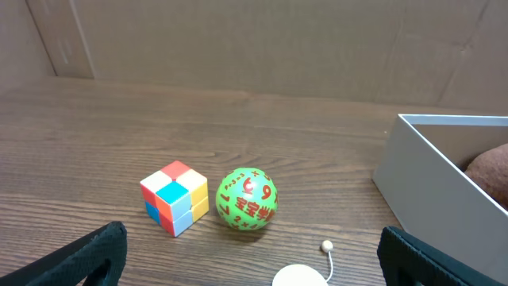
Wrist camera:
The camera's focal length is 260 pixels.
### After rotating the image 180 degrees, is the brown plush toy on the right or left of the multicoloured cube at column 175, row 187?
left

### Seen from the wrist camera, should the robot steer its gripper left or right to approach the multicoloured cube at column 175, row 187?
left

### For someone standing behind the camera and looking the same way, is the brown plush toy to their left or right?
right

